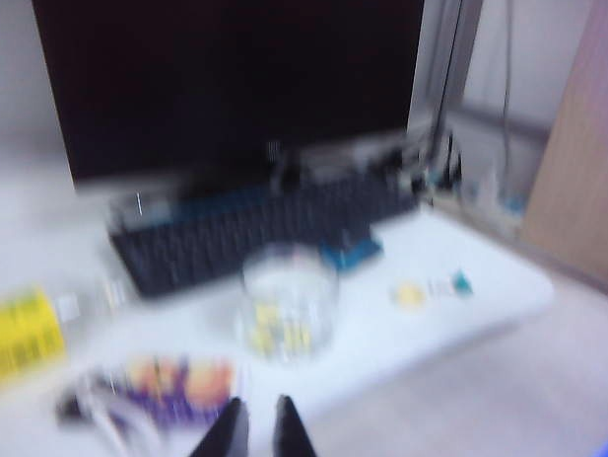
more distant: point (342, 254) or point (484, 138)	point (484, 138)
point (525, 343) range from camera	556mm
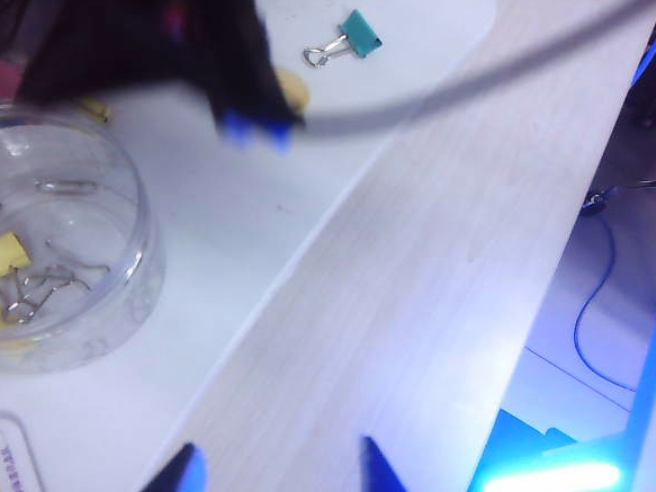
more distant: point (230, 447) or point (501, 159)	point (501, 159)
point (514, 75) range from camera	428mm
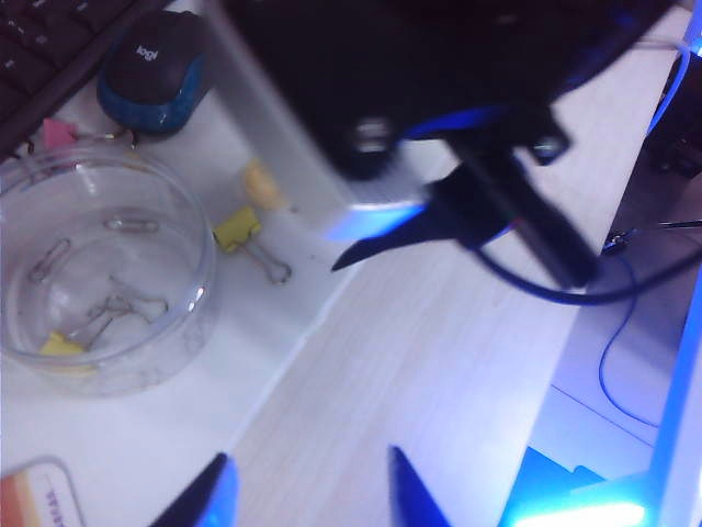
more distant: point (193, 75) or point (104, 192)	point (193, 75)
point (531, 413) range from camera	340mm
